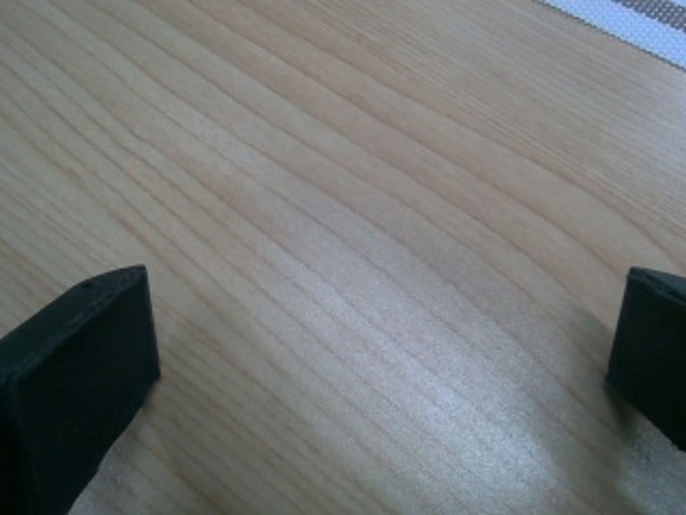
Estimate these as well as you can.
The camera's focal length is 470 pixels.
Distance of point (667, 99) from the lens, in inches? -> Roughly 5 inches.
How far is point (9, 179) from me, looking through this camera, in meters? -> 0.12 meters or so.
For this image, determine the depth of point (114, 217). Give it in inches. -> That's 5 inches.
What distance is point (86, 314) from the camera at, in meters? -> Approximately 0.06 meters.
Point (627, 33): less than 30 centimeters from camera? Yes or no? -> Yes
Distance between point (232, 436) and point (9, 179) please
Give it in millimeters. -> My estimate is 89 millimeters.
